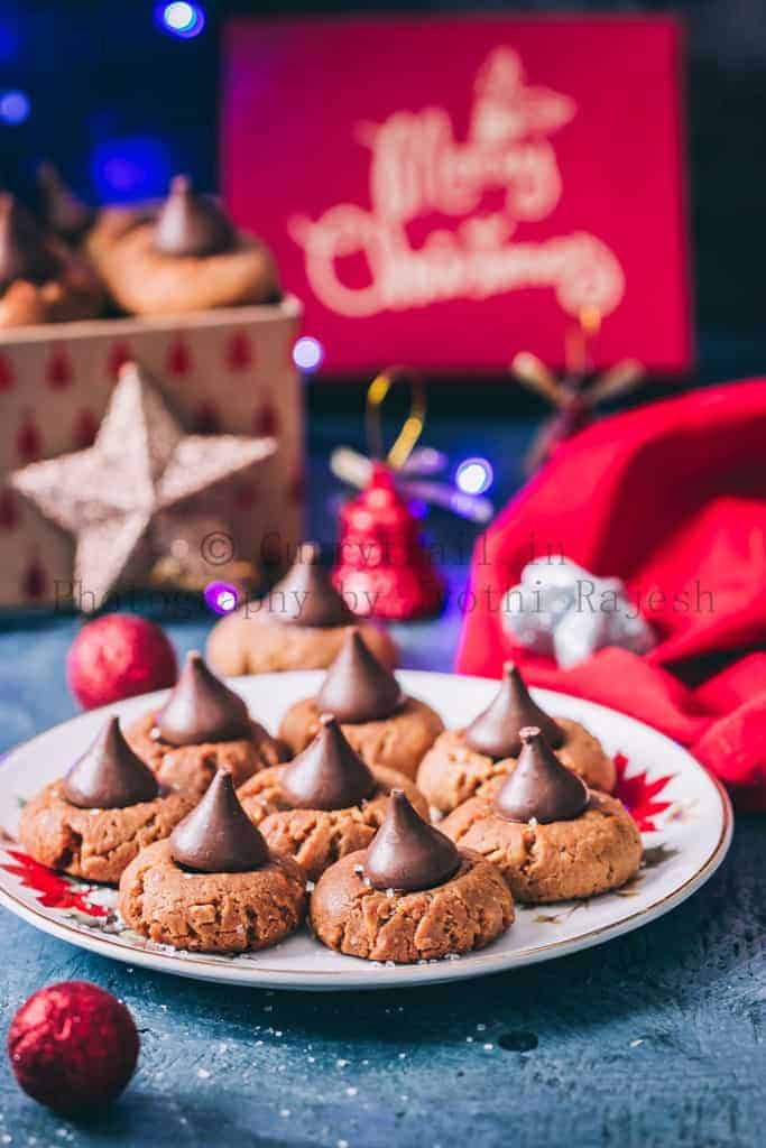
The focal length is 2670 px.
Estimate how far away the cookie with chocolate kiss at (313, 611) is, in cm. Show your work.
Opposite edges: (206, 649), (396, 649)
Physical size ≈ 5.4 cm
Apparent size = 396 − 206 = 190 px
Distance = focal length × physical size / apparent size = 2670 × 5.4 / 190 = 75.9 cm
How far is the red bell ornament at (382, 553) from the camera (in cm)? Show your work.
Opposite edges: (372, 463), (433, 615)
Physical size ≈ 5.3 cm
Apparent size = √((433 − 372)² + (615 − 463)²) = 164 px
Distance = focal length × physical size / apparent size = 2670 × 5.3 / 164 = 86.3 cm
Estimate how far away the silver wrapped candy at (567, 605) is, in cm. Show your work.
Opposite edges: (501, 626), (650, 627)
Physical size ≈ 4.2 cm
Apparent size = √((650 − 501)² + (627 − 626)²) = 149 px
Distance = focal length × physical size / apparent size = 2670 × 4.2 / 149 = 75.3 cm
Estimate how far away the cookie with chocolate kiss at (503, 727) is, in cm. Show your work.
Opposite edges: (418, 770), (615, 769)
Physical size ≈ 4.9 cm
Apparent size = √((615 − 418)² + (770 − 769)²) = 197 px
Distance = focal length × physical size / apparent size = 2670 × 4.9 / 197 = 66.4 cm
